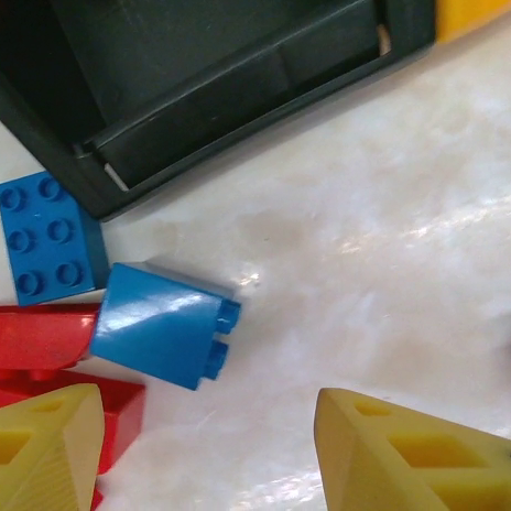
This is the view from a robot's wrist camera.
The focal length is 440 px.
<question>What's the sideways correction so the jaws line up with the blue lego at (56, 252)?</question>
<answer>left by 2.2 in</answer>
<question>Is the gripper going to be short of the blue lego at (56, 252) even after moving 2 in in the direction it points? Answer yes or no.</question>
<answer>yes</answer>
